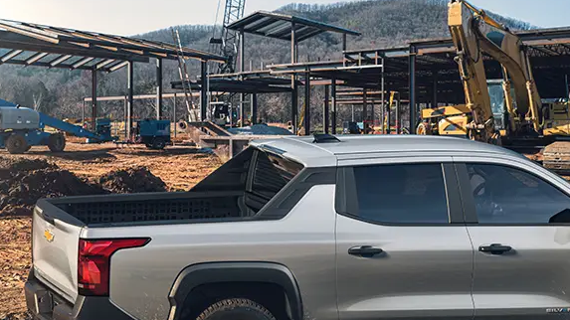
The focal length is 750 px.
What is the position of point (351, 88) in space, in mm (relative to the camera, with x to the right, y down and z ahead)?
(3968, -4221, 44408)

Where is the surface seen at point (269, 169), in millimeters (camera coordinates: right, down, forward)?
(-124, 75, 5862)

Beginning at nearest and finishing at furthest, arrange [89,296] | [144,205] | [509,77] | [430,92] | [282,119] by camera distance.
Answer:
[89,296] → [144,205] → [509,77] → [430,92] → [282,119]

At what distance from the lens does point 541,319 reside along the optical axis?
498 cm

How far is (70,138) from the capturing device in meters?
42.7

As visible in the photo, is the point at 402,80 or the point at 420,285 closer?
the point at 420,285

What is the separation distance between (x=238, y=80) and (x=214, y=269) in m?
37.2

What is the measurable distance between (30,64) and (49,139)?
8149mm

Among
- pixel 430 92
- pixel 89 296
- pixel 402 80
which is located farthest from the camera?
pixel 430 92

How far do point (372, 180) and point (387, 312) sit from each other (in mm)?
889

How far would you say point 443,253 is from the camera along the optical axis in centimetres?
488

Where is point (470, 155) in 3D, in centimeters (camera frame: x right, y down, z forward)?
(129, -3, 518)

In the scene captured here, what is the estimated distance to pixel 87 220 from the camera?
19.5 ft

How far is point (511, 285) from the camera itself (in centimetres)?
496

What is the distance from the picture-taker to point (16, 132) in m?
31.4

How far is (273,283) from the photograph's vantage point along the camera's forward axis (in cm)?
480

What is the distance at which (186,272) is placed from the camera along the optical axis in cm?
462

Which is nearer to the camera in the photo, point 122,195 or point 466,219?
point 466,219

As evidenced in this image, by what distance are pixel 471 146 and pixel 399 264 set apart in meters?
1.12

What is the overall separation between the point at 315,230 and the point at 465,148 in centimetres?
129

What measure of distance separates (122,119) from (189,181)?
58.2 metres

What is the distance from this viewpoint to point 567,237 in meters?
5.05

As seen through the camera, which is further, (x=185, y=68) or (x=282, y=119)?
(x=282, y=119)
